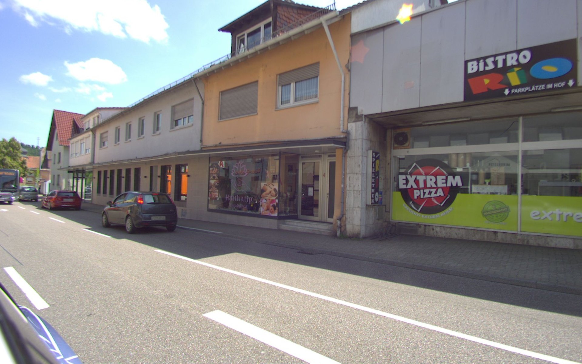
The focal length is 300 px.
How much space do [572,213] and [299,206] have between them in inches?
345

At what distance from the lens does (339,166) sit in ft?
35.2

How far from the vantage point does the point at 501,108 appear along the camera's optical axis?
7.59 meters

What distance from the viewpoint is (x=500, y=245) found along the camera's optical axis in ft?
25.4

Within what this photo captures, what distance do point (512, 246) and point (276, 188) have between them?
7.09 meters

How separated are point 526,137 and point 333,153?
237 inches

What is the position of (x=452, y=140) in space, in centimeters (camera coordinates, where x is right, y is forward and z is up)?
(644, 1173, 152)

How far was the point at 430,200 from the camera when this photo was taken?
29.7 ft

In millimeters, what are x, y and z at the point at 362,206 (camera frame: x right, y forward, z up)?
(2232, 8905, -727)

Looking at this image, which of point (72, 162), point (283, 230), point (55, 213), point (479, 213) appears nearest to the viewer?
point (479, 213)

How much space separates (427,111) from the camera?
29.7ft

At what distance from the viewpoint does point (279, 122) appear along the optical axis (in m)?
11.1

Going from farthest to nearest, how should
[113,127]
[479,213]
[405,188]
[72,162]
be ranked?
[72,162]
[113,127]
[405,188]
[479,213]

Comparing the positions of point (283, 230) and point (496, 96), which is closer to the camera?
point (496, 96)

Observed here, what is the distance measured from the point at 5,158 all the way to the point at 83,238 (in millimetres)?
76629

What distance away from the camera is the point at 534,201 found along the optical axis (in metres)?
7.55

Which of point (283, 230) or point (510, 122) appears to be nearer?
point (510, 122)

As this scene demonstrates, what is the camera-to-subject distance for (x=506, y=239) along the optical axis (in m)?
7.85

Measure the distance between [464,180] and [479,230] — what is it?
1.38 meters

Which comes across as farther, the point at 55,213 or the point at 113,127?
the point at 113,127

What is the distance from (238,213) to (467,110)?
8.63 metres

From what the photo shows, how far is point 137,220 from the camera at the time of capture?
388 inches

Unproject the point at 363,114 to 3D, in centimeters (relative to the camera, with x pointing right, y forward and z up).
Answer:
(228, 895, 191)
